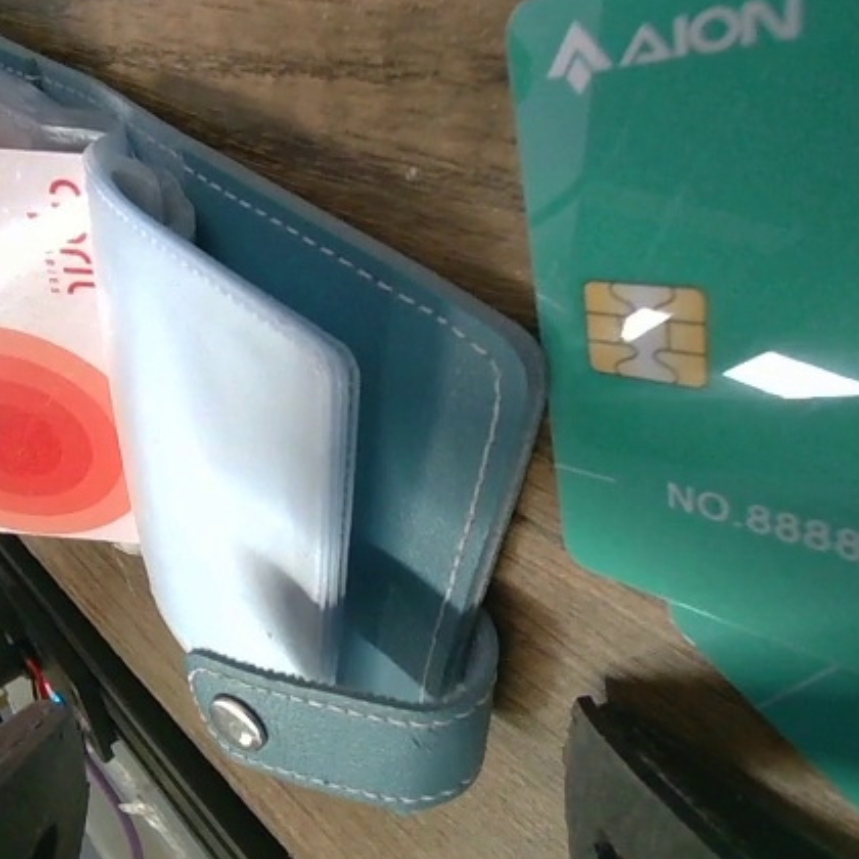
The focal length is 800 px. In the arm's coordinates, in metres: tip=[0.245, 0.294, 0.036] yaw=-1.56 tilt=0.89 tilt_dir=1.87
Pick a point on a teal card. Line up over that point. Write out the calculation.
Teal card: pixel (749, 138)
Where the gripper would land: (328, 748)
Offset right in the picture: about 0.017 m
Offset up in the picture: about 0.070 m
Picture right, in the arm's axes = (cos(yaw), sin(yaw)) = (cos(-1.56), sin(-1.56)) = (0.011, -1.000)
Picture up, in the arm's axes = (-sin(yaw), cos(yaw)) = (1.000, 0.011)
Move = offset right * picture right + offset up * picture up = 0.017 * (0.011, -1.000) + 0.070 * (1.000, 0.011) = (0.070, -0.016) m
Goal = tip + move = (0.245, 0.294) + (0.070, -0.016) = (0.315, 0.278) m
Distance to move = sqrt(0.070^2 + (-0.016)^2) = 0.072 m
Already lined up (within 0.02 m)? 0.072 >= 0.02, so no
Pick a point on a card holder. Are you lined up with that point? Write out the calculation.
Card holder: pixel (299, 367)
Where the gripper would land: (328, 748)
Offset right in the picture: about -0.017 m
Offset up in the picture: about 0.041 m
Picture right, in the arm's axes = (cos(yaw), sin(yaw)) = (cos(-1.56), sin(-1.56)) = (0.011, -1.000)
Picture up, in the arm's axes = (-sin(yaw), cos(yaw)) = (1.000, 0.011)
Move = offset right * picture right + offset up * picture up = -0.017 * (0.011, -1.000) + 0.041 * (1.000, 0.011) = (0.041, 0.017) m
Goal = tip + move = (0.245, 0.294) + (0.041, 0.017) = (0.286, 0.311) m
Distance to move = sqrt(0.041^2 + 0.017^2) = 0.044 m
Lined up (within 0.02 m)? 0.044 >= 0.02, so no
